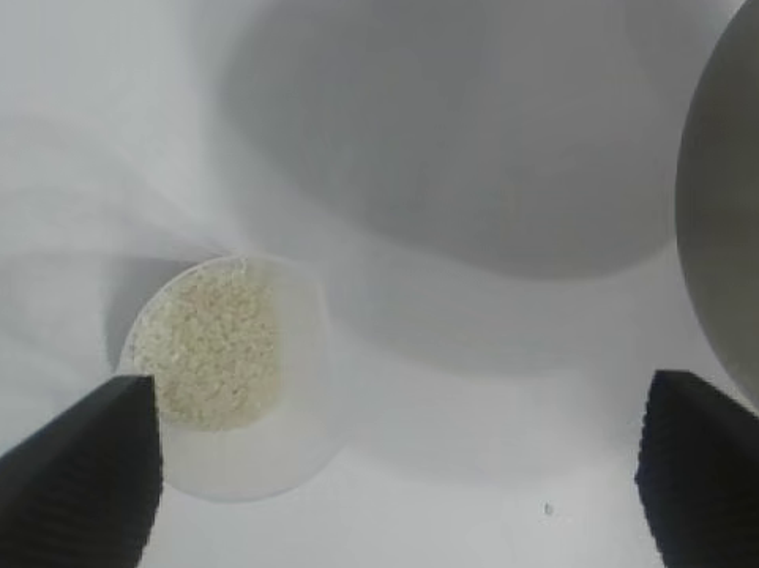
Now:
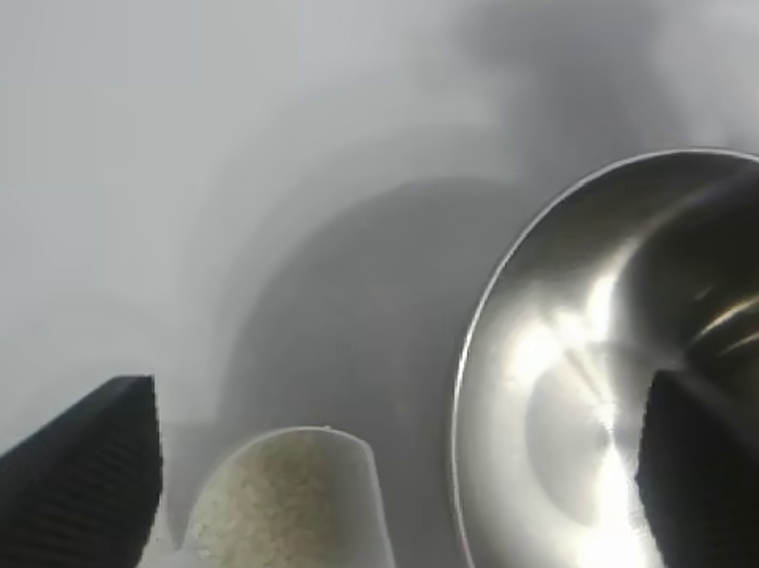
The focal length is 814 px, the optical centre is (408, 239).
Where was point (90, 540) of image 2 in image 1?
on the gripper
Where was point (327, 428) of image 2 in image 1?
[275, 263]
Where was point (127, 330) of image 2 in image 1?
[56, 153]
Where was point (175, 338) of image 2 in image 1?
[111, 164]
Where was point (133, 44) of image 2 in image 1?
out of view
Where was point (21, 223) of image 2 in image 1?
out of view
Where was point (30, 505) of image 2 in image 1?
on the gripper
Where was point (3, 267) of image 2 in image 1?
out of view
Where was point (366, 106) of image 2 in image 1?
out of view
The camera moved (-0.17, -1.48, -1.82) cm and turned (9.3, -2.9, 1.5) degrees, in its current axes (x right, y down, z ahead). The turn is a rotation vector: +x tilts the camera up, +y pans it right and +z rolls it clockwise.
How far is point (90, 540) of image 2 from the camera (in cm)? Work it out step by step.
In image 1: it moves with the camera, so can't triangulate
Depth by eye ~ 10.0 cm
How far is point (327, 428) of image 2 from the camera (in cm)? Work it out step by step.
In image 1: (275, 263)
Lens distortion: small
Corrected for the turn = (275, 263) rotated by (-9.3, 2.9, -1.5) degrees = (317, 399)
Shift in y = 399 - 428 = -29 px
Pixels from centre = 399 - 239 = 160 px
Depth = (focal length * move down - pixels from centre * move ahead) / shift = (814 * (-1.48) - 160 * (-1.82)) / (-29) = (-1204.72 - (-291.2)) / (-29) = -913.52 / (-29) = 31.5 cm
